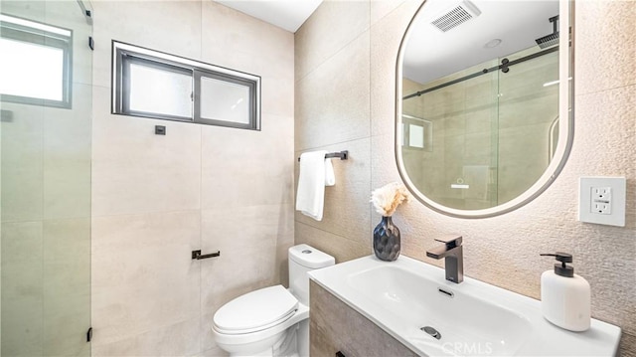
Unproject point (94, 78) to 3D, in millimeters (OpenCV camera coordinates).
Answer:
(-1245, -560, 1319)

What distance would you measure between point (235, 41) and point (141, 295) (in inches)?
71.2

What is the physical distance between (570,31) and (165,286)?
7.16 ft

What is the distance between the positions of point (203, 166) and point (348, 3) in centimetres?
139

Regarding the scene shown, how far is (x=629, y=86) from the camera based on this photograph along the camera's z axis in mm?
581

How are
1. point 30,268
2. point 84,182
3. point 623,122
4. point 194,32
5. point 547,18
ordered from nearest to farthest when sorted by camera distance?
1. point 623,122
2. point 547,18
3. point 30,268
4. point 84,182
5. point 194,32

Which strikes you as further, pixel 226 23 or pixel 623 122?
pixel 226 23

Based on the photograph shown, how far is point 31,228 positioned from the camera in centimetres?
103

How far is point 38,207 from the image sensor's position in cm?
107

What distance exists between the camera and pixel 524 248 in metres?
0.74

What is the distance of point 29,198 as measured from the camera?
102 centimetres

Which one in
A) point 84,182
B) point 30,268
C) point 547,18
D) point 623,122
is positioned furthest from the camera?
point 84,182

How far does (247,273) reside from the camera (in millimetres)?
1773

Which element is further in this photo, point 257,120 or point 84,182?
point 257,120

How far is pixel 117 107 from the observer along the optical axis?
1388mm

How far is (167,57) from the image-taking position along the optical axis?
154cm

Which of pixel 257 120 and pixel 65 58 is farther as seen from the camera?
pixel 257 120

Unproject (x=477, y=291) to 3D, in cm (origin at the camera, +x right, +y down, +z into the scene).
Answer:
(52, 37, 77)

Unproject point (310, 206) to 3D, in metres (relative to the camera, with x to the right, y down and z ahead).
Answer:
(-0.05, 0.18, 1.55)

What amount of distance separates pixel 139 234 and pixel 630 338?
79.8 inches

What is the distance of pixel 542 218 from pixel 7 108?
1856 mm

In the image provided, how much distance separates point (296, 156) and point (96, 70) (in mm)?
1313

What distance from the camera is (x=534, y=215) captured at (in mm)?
722
